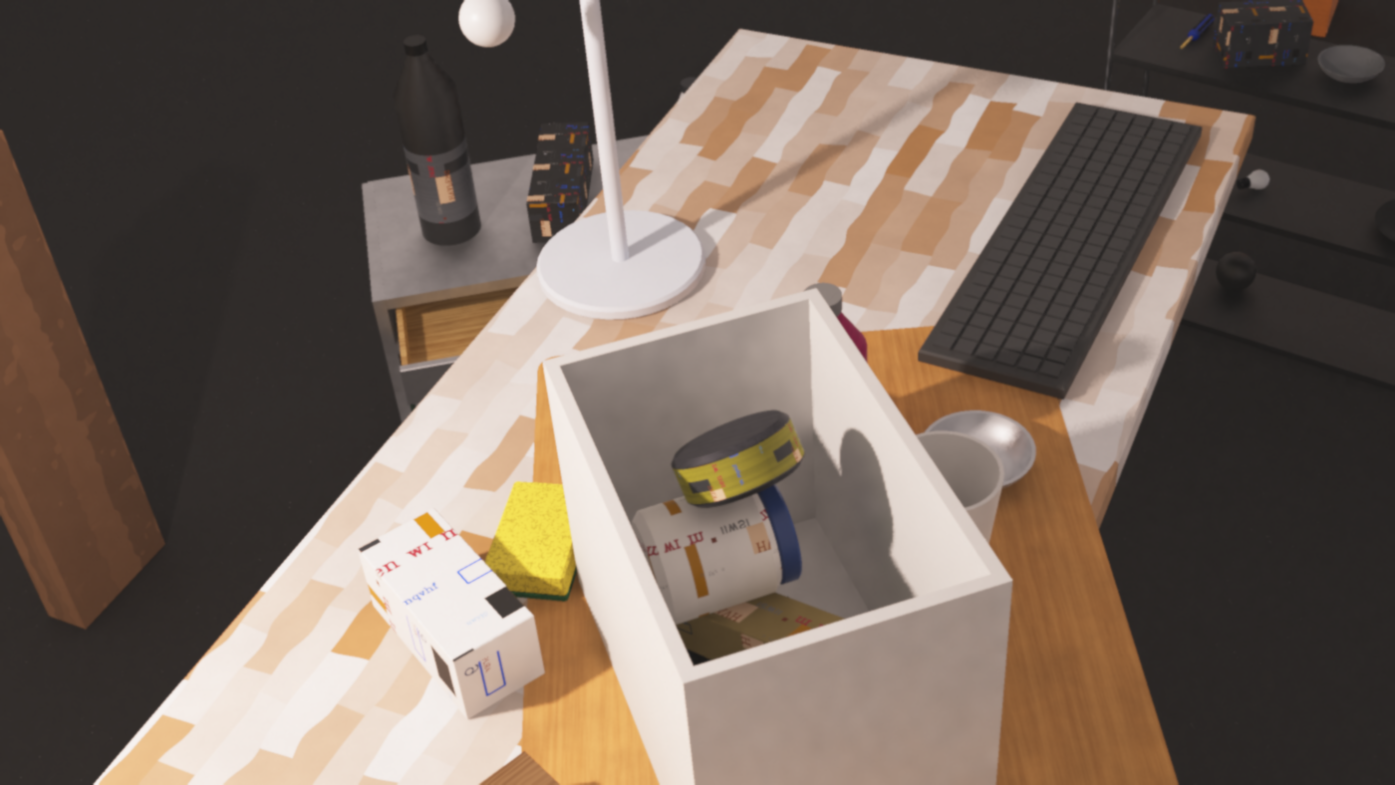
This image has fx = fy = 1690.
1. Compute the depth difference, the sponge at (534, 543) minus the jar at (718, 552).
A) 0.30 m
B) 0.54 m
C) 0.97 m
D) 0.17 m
D)
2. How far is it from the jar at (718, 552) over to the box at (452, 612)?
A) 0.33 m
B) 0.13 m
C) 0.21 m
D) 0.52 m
C)
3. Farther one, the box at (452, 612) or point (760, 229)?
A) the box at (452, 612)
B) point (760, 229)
B)
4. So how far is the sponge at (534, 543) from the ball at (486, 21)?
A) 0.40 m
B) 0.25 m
A)
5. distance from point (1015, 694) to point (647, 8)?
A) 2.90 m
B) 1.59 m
A)
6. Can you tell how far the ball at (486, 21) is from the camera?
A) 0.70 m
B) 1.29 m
B)
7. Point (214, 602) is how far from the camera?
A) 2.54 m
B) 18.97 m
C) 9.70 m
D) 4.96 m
A)
